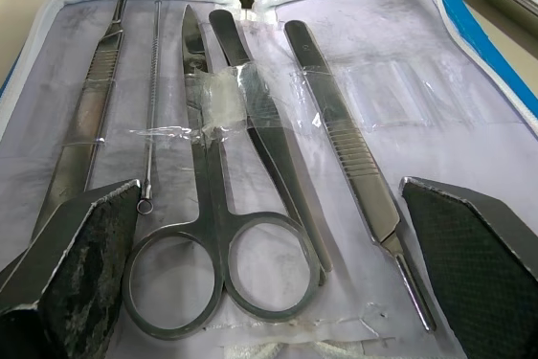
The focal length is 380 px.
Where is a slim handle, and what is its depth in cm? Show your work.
Pixel: (413, 287)
Endpoints: (398, 255), (432, 331)
Span in pixels = √((432 − 398)² + (331 − 255)²) = 83 px
True span ≈ 1.8 cm
Depth = focal length × true span / span in pixels = 380 × 1.8 / 83 = 8.2 cm
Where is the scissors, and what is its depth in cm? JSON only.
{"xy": [217, 227], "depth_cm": 9.7}
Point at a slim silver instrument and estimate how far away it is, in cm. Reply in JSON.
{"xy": [370, 190], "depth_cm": 10.1}
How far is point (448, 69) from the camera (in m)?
0.130
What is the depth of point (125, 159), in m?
0.112
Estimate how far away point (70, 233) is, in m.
0.064
